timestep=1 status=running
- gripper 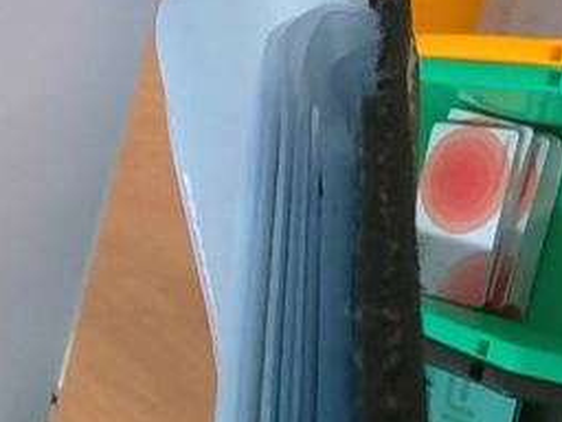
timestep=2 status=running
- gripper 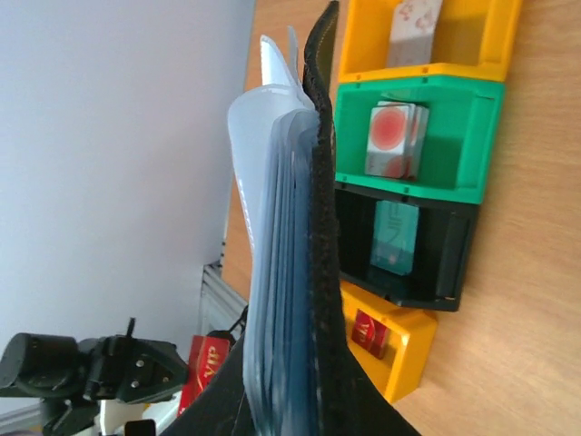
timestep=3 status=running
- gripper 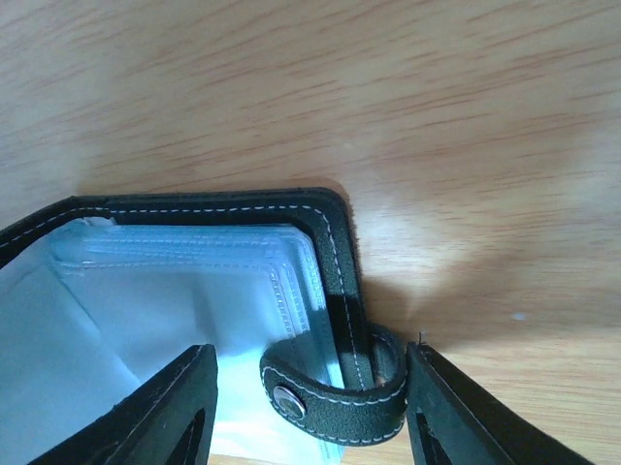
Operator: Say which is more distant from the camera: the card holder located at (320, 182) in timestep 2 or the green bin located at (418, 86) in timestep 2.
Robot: the green bin
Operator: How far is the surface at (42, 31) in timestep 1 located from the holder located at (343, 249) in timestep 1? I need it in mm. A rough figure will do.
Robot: 767 millimetres
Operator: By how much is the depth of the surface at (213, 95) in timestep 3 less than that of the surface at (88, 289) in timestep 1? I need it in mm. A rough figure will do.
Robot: 720 millimetres
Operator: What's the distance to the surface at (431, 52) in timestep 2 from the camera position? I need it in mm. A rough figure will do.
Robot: 410 millimetres
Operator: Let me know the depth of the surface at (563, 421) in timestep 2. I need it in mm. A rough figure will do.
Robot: 339 millimetres
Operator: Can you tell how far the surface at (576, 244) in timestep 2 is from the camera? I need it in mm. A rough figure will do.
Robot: 328 millimetres
